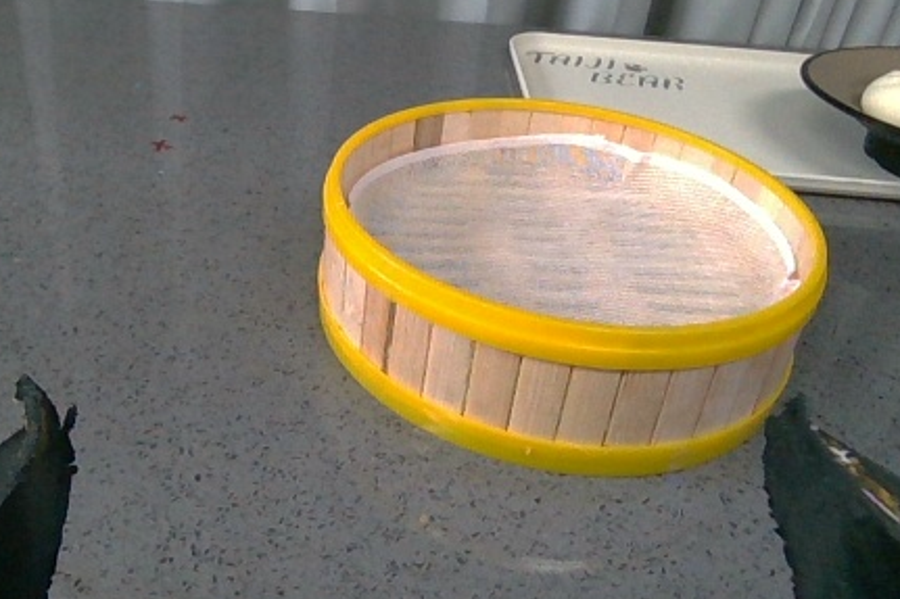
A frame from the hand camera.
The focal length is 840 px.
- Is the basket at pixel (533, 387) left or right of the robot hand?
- That's right.
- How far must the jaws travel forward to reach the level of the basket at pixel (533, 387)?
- The basket at pixel (533, 387): 16.1 centimeters.
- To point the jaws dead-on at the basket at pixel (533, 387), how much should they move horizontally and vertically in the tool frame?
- It's 6.3 centimeters right and 11.7 centimeters down in the gripper's frame.
